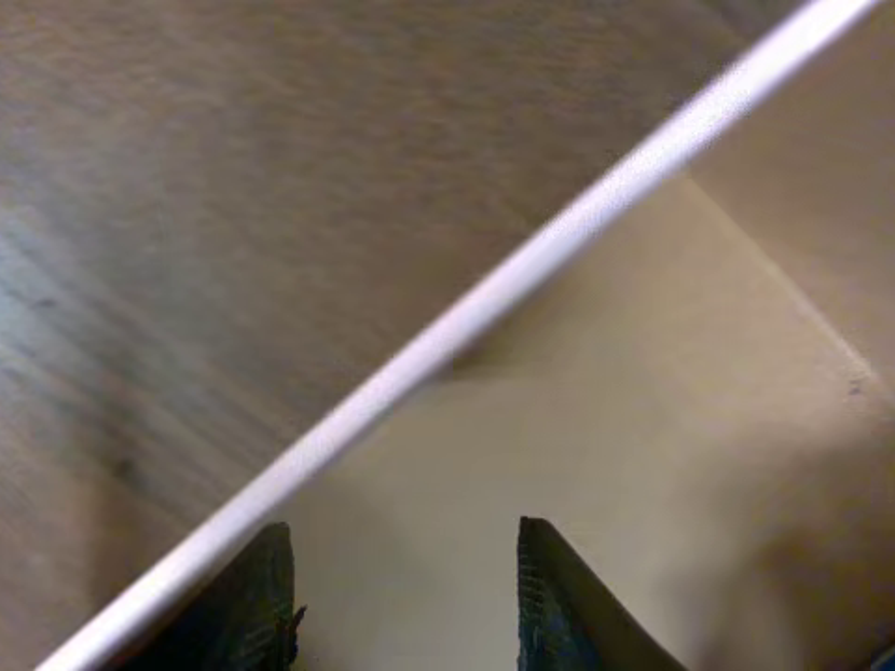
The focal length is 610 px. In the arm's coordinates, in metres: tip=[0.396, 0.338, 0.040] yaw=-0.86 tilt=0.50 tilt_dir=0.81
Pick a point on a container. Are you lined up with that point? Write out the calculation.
Container: at (638, 429)
Where the gripper would land: (399, 494)
Gap right in the picture ≈ 0.055 m
Gap up in the picture ≈ 0.015 m
Picture right, in the arm's axes = (cos(yaw), sin(yaw)) = (cos(-0.86), sin(-0.86)) = (0.652, -0.758)
Picture up, in the arm's axes = (-sin(yaw), cos(yaw)) = (0.758, 0.652)
Move = gap right × picture right + gap up × picture up = 0.055 × (0.652, -0.758) + 0.015 × (0.758, 0.652) = (0.047, -0.032) m
Goal = tip + move = (0.396, 0.338) + (0.047, -0.032) = (0.443, 0.306) m
Distance to move = √(0.047² + (-0.032)²) = 0.057 m
Lined up (within 0.02 m)? 0.057 ≥ 0.02, so no
